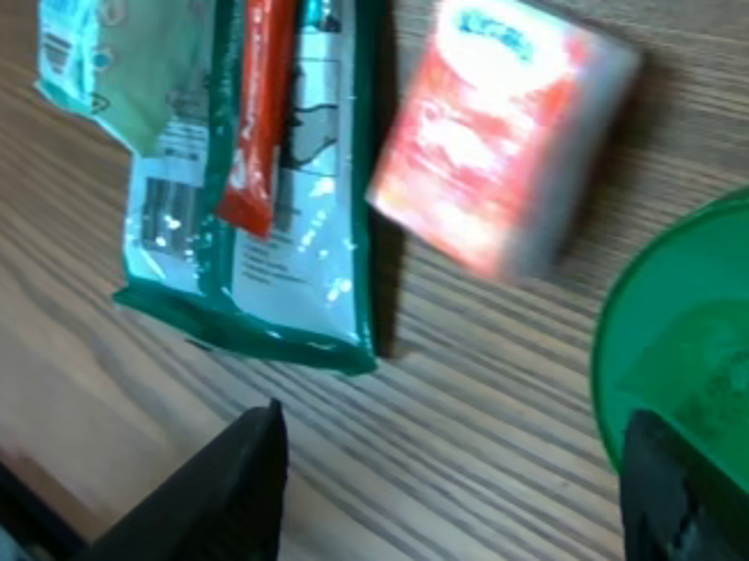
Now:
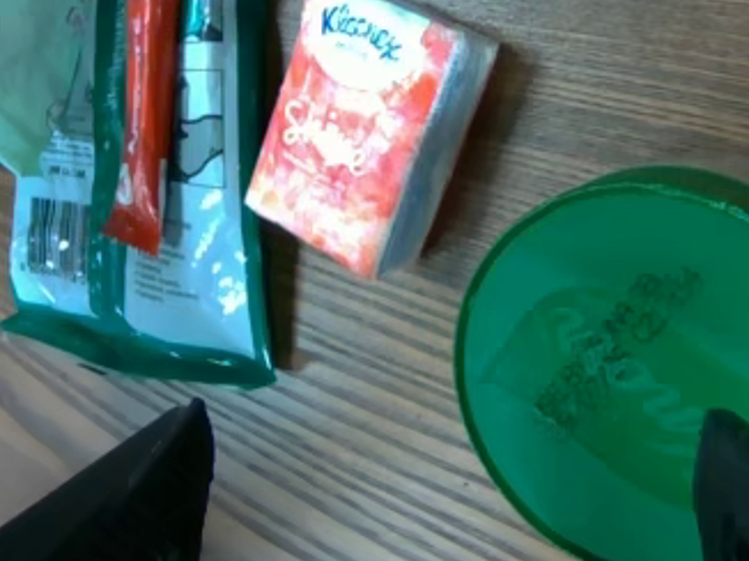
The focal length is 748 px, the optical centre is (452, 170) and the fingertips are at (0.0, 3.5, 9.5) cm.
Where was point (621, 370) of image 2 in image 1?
out of view
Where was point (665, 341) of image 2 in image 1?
out of view
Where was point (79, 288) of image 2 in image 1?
[188, 266]
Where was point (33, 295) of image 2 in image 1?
[143, 270]
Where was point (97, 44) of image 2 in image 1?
[215, 32]
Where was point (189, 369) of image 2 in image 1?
[290, 351]
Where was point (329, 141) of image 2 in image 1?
[460, 142]
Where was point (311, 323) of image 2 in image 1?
[413, 313]
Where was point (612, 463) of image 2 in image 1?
out of view
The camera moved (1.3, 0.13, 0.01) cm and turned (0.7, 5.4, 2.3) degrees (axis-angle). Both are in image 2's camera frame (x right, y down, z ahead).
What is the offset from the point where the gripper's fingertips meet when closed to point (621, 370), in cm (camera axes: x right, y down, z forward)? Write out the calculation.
In image 1: out of view, so can't triangulate
Depth ≈ 11.9 cm
Right of the camera = (x - centre x) × depth / focal length = (621 - 452) × 11.9 / 748 = 2.7 cm
Down from the camera = (y - centre y) × depth / focal length = (370 - 170) × 11.9 / 748 = 3.2 cm
Offset = (right, down, depth) - fingertips = (2.7, 3.2, 11.9) - (0.0, 3.5, 9.5) = (2.7, -0.3, 2.4) cm
If I closed now, would that point be between the fingertips? no
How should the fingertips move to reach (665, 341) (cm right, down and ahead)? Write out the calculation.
In image 1: out of view, so can't triangulate
Depth ≈ 11.5 cm
Right of the camera = (x - centre x) × depth / focal length = (665 - 452) × 11.5 / 748 = 3.3 cm
Down from the camera = (y - centre y) × depth / focal length = (341 - 170) × 11.5 / 748 = 2.6 cm
Offset = (right, down, depth) - fingertips = (3.3, 2.6, 11.5) - (0.0, 3.5, 9.5) = (3.3, -0.9, 2.0) cm
If I closed now, would that point be between the fingertips? no
